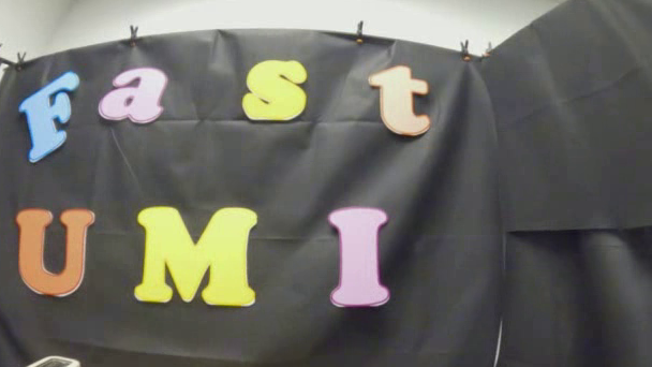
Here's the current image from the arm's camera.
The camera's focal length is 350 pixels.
<question>Nearer to camera: pixel (455, 255), or pixel (249, 16)?</question>
<answer>pixel (455, 255)</answer>
<question>Is pixel (342, 357) nearer than 200 cm to the camera or not?</question>
<answer>Yep.</answer>
<question>how far is pixel (505, 362) from pixel (249, 16) in real life
Answer in centimeters.</question>
<answer>161.7</answer>
<question>Find the depth of pixel (290, 244). Answer in centimeters.</question>
<answer>92.9</answer>
<question>the camera and pixel (505, 362) less than 190 cm apart?</question>
<answer>Yep.</answer>
